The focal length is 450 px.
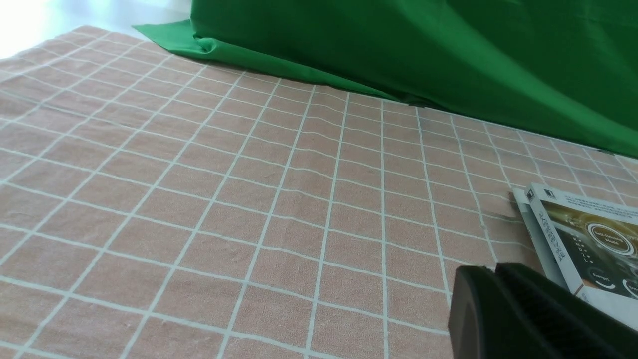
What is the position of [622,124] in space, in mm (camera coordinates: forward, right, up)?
(645, 430, 86)

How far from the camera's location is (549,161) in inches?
23.16

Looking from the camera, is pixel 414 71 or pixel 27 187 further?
pixel 414 71

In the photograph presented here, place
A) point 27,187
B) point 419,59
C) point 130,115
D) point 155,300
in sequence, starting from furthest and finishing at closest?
point 419,59 → point 130,115 → point 27,187 → point 155,300

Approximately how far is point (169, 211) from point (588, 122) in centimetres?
57.6

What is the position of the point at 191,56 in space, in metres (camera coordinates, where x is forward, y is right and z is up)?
(0.657, -0.188, 0.187)

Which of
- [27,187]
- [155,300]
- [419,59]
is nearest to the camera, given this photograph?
[155,300]

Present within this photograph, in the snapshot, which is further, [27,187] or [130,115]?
[130,115]

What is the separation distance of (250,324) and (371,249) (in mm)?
130

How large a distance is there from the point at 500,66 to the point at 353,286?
0.41 metres

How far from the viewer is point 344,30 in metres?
0.61

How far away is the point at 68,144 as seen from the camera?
43.5cm

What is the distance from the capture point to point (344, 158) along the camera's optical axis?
506mm

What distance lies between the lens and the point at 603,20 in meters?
0.57

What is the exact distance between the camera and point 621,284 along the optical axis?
1.095 feet

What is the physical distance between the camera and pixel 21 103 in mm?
481

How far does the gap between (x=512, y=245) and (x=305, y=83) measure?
14.55 inches

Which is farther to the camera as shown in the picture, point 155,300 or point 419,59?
point 419,59

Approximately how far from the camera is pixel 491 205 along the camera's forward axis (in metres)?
0.48

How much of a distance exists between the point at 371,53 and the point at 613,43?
0.31 m

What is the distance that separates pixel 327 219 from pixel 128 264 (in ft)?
0.56

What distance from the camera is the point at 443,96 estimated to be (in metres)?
0.65

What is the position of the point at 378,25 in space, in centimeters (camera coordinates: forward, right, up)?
(59.8, 7.6, 21.2)
